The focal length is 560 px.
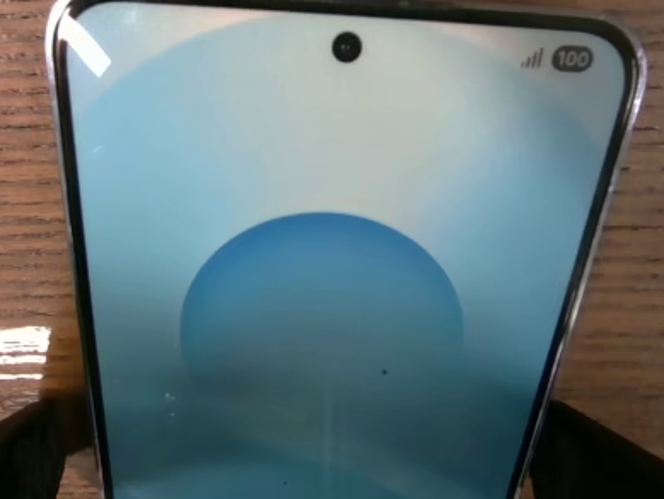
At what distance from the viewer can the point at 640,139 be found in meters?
0.081

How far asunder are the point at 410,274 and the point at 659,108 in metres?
0.042

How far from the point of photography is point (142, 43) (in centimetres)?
6.3

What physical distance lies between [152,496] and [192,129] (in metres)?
0.063

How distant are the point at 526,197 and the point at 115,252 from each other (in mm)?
55

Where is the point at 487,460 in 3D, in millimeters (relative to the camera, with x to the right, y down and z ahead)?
(25, 34, 92)

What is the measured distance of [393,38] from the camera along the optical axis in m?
0.064

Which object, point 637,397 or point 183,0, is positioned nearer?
point 183,0

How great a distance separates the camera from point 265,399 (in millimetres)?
85

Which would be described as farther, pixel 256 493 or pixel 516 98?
pixel 256 493

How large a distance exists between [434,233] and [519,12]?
1.14 inches

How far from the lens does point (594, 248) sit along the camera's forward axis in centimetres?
8.7

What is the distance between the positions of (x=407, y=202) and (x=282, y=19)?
0.027 meters

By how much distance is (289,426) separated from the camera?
8.7 cm

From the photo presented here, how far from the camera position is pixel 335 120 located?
6.7cm

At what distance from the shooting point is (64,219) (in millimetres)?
81

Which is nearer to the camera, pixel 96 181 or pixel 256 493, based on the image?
pixel 96 181

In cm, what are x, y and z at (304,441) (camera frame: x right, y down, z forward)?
(-0.4, 3.0, 8.8)

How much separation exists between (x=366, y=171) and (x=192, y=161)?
0.86 inches

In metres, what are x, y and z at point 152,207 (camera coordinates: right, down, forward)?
(-0.023, -0.005, 0.071)

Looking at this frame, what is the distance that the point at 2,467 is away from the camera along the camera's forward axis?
2.88 inches
